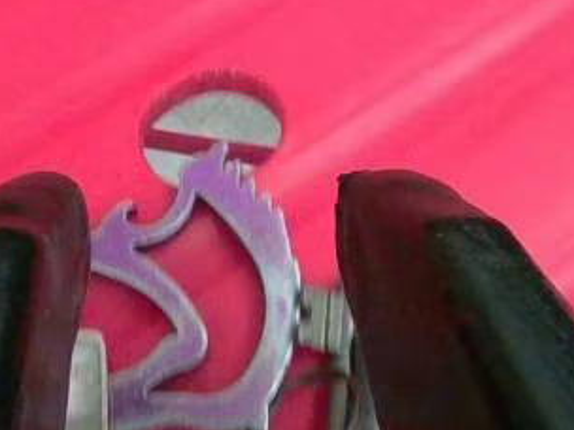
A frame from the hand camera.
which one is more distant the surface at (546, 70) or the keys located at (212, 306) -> the surface at (546, 70)
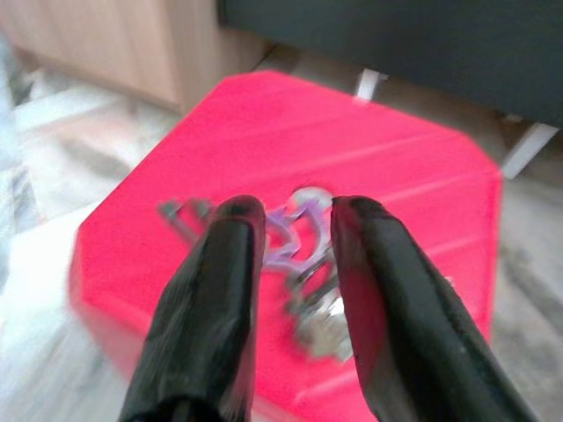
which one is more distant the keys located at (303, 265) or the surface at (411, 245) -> the keys located at (303, 265)
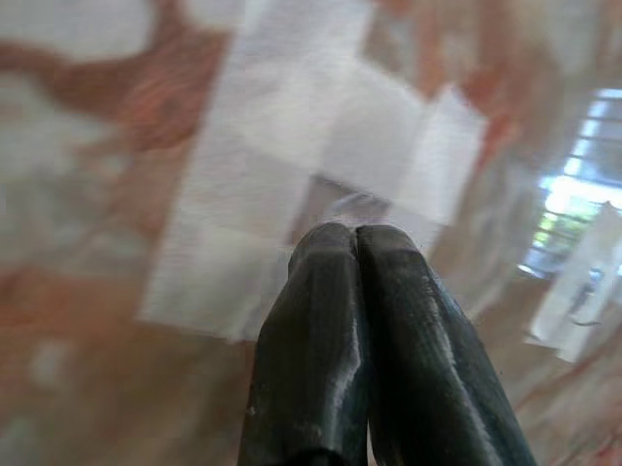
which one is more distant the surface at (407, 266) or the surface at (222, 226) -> the surface at (222, 226)
